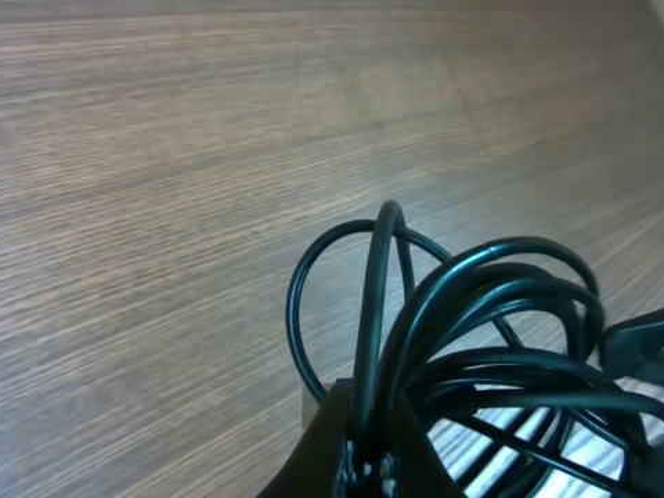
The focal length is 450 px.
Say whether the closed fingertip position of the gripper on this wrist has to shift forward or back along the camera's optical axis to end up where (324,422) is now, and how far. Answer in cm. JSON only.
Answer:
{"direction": "back", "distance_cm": 2.0}

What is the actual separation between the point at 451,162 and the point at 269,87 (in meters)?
0.146

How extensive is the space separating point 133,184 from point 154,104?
0.168ft

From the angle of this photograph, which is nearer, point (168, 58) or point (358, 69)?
point (168, 58)

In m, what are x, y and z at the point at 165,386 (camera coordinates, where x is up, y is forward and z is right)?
(-0.065, 0.219, -0.078)

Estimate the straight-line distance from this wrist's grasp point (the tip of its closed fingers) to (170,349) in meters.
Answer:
0.156

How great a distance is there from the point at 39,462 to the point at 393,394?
0.589ft

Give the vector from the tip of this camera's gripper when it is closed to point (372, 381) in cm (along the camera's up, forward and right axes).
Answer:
(0.9, -0.9, 0.1)

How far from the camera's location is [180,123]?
26.4 centimetres

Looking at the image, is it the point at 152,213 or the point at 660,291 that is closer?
the point at 152,213

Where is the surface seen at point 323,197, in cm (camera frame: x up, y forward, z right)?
(3.3, 28.6, -0.5)

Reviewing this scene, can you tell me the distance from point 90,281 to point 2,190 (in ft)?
0.187

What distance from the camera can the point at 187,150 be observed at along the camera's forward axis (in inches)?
10.24

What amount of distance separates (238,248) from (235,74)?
0.379 ft

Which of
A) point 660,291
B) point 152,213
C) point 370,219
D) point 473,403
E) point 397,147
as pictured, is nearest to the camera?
point 473,403

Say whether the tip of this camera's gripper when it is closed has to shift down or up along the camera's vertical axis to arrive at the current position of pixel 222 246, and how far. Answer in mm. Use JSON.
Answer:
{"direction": "up", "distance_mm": 35}

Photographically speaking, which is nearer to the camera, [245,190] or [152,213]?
[152,213]

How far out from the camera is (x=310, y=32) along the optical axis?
1.065 ft

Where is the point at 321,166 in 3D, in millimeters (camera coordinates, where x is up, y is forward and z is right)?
(53, 293, -6)

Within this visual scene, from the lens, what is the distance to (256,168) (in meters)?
0.274

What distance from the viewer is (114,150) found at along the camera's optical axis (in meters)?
0.244

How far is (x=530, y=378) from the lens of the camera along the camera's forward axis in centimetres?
12.0

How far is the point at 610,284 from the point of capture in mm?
377

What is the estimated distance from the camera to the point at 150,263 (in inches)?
9.20

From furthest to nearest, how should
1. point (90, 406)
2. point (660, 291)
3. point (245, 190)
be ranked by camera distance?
point (660, 291) → point (245, 190) → point (90, 406)

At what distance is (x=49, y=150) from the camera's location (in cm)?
23.2

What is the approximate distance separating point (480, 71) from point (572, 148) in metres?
0.119
